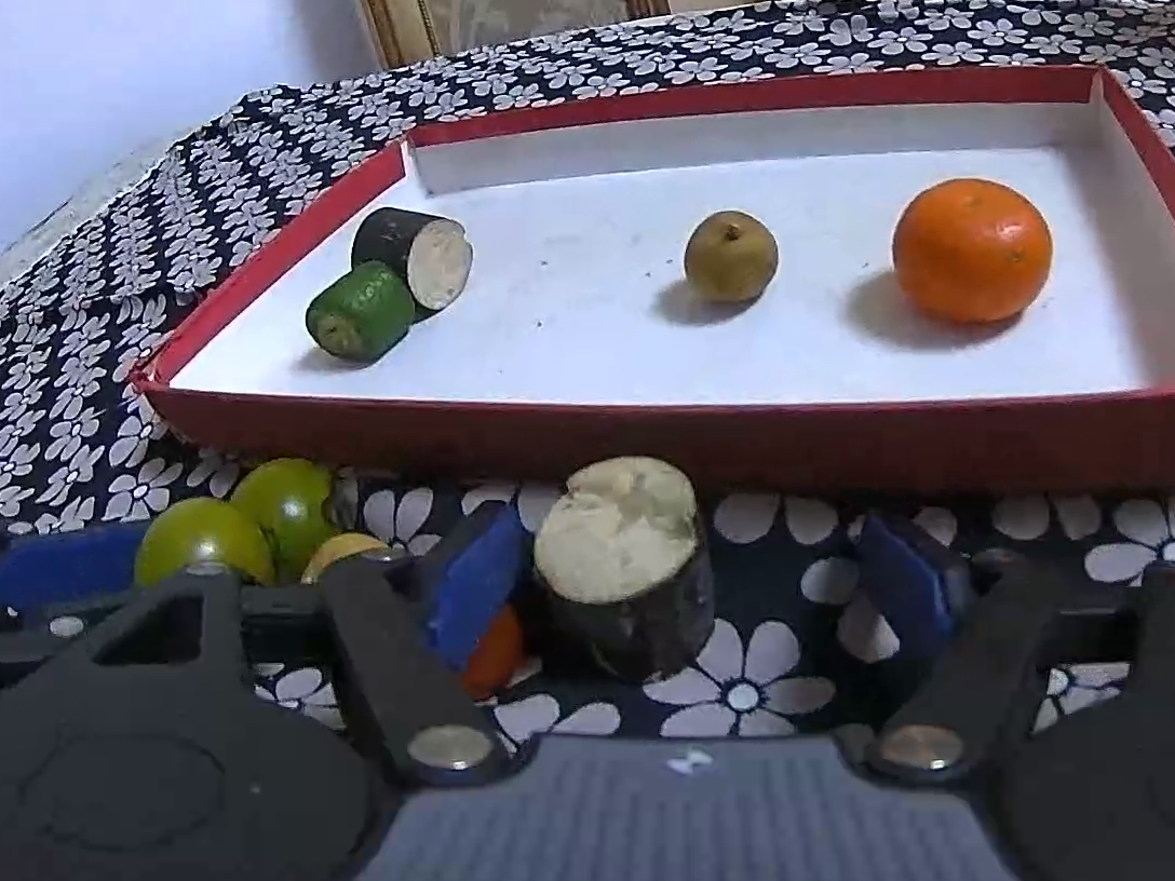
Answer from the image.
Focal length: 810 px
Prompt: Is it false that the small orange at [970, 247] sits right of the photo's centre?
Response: No

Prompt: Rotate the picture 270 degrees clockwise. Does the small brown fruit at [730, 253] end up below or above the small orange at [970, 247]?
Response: Below

